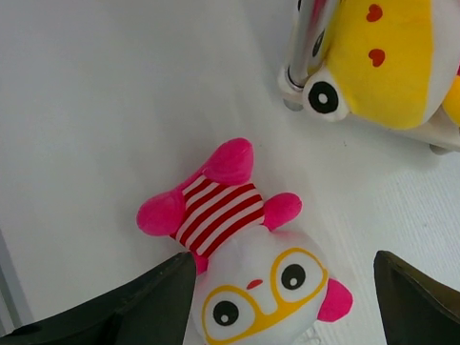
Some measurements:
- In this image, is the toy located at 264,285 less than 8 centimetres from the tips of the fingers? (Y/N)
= N
